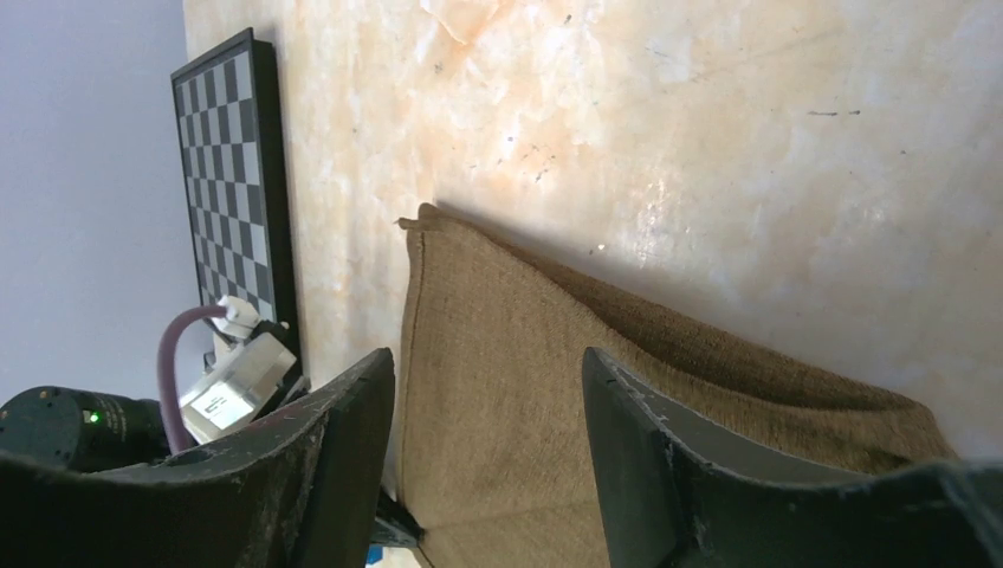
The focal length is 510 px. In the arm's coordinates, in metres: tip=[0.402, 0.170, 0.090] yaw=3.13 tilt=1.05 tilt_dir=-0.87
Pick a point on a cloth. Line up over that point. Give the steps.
Cloth: pixel (506, 314)
Going straight down, the gripper lands at: (620, 325)
Error right in the picture ≈ -0.065 m
Error up in the picture ≈ -0.007 m, after correcting for the viewing angle (in raw pixels, the point is above the landing spot)
Picture right, in the arm's axes = (cos(yaw), sin(yaw)) = (cos(3.13), sin(3.13)) = (-1.000, 0.012)
Picture up, in the arm's axes = (-sin(yaw), cos(yaw)) = (-0.012, -1.000)
Move = error right * picture right + error up * picture up = -0.065 * (-1.000, 0.012) + (-0.007) * (-0.012, -1.000) = (0.065, 0.006) m
Goal = tip + move = (0.402, 0.170) + (0.065, 0.006) = (0.467, 0.176) m
Distance to move = sqrt(0.065^2 + 0.006^2) = 0.065 m
Lined up already (within 0.02 m)? 0.065 >= 0.02, so no
